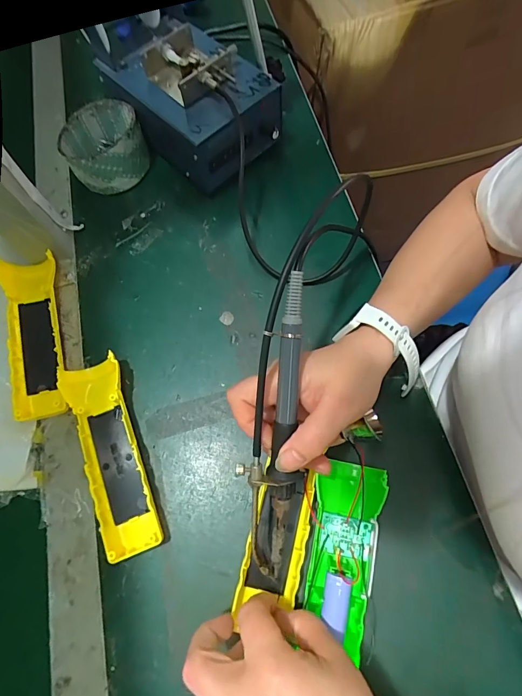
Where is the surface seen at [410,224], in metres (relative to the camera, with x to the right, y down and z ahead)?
(0.316, -0.261, 0.801)

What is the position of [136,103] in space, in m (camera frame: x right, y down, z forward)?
(-0.132, -0.257, 0.398)

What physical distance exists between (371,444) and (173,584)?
0.190 m

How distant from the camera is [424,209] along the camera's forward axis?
0.773m

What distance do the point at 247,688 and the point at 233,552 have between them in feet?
0.328

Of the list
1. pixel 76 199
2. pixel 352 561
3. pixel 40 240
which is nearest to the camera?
pixel 352 561

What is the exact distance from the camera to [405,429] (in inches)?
12.35

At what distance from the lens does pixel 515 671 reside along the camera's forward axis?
0.263 meters

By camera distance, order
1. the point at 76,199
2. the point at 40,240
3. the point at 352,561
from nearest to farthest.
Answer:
the point at 352,561 < the point at 40,240 < the point at 76,199

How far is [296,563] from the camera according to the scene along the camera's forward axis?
28.2 cm

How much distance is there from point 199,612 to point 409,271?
318 mm

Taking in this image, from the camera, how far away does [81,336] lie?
0.371m

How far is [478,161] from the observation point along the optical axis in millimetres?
718

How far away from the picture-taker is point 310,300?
36.9 cm

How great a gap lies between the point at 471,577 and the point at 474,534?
0.030 metres

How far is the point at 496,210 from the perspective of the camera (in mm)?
293

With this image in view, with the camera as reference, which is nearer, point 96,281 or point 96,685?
point 96,685

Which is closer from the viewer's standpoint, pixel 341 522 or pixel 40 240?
pixel 341 522

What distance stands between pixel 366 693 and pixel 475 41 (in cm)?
66.6

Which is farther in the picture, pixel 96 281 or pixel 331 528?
pixel 96 281

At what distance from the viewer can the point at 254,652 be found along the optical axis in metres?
0.213

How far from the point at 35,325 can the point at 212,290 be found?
0.169 metres

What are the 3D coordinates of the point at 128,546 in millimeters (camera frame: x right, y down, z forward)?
(-104, 156, 296)
